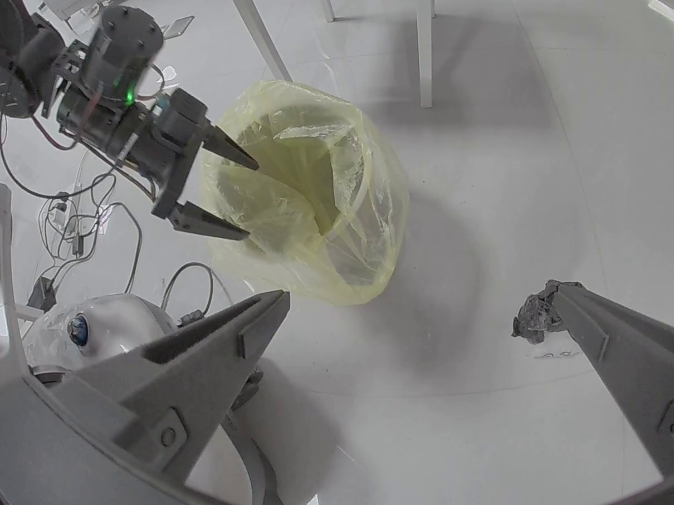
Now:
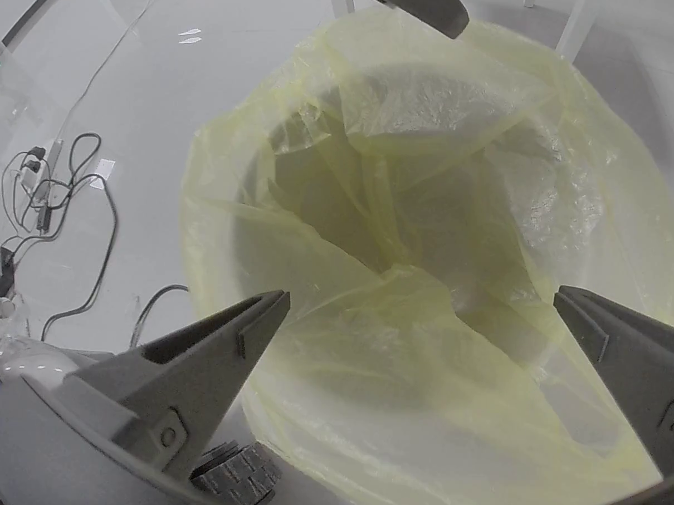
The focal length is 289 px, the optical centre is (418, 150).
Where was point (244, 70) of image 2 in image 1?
[219, 108]
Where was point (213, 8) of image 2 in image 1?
[187, 59]
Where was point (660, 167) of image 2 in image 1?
[537, 131]
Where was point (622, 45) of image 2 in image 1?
[514, 34]
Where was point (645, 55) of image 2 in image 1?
[537, 38]
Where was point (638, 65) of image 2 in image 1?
[527, 49]
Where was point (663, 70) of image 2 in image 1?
[553, 48]
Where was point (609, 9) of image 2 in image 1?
[509, 2]
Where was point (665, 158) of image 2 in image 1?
[542, 123]
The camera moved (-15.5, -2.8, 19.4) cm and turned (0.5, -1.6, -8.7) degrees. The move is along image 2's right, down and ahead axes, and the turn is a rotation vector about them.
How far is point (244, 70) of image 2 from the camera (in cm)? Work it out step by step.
Match in image 1: (219, 108)
Lens distortion: too large to triangulate
Depth by eye: about 55.6 cm
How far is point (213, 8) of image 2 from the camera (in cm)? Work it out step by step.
Match in image 1: (187, 59)
Lens distortion: too large to triangulate
Depth by eye: about 70.8 cm
